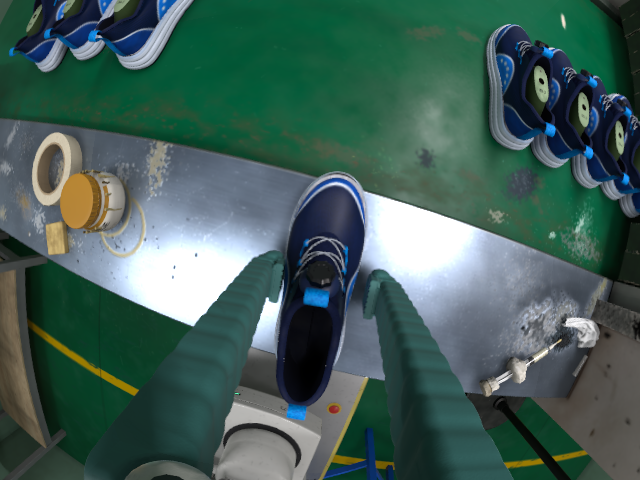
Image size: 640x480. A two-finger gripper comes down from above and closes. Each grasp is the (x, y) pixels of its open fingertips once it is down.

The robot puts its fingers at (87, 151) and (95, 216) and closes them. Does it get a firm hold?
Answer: No

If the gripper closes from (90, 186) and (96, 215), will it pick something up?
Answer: No

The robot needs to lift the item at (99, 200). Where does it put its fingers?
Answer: [[92, 236], [96, 167]]

